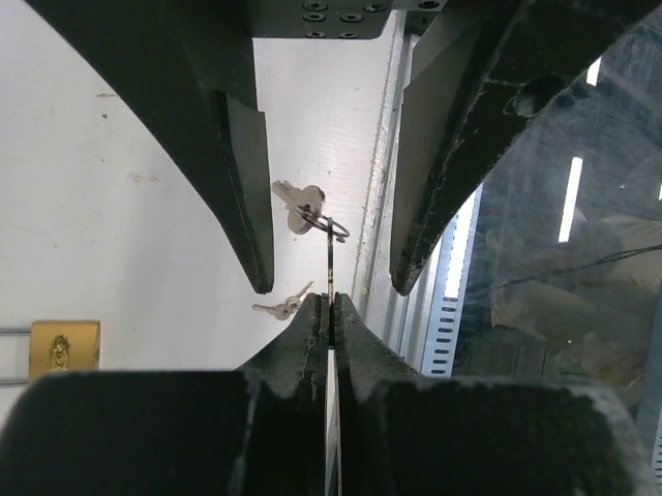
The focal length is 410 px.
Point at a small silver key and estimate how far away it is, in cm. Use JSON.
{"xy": [308, 198], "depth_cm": 15.9}
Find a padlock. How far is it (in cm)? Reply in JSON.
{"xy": [63, 345], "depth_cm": 31.2}
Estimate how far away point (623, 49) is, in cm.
47.2
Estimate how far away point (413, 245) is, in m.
0.110
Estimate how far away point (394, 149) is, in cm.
39.9
